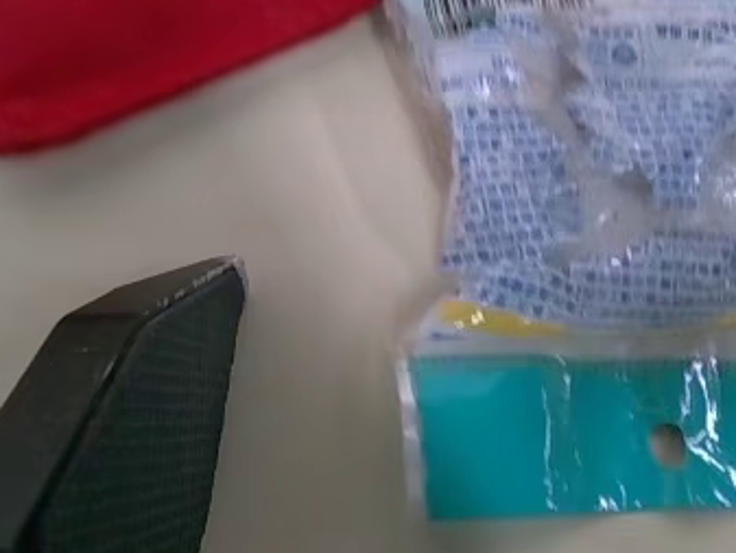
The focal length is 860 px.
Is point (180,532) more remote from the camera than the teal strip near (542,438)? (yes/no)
no
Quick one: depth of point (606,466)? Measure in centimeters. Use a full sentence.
Point (606,466) appears at a camera distance of 10.7 cm.
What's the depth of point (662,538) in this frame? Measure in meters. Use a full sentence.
Seen from the camera, point (662,538) lies at a depth of 0.105 m.
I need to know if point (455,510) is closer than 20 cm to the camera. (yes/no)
yes
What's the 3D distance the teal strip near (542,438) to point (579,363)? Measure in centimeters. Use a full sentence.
The real-world distance between the teal strip near (542,438) and point (579,363) is approximately 1.1 cm.
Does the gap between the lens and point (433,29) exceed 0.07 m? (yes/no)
yes
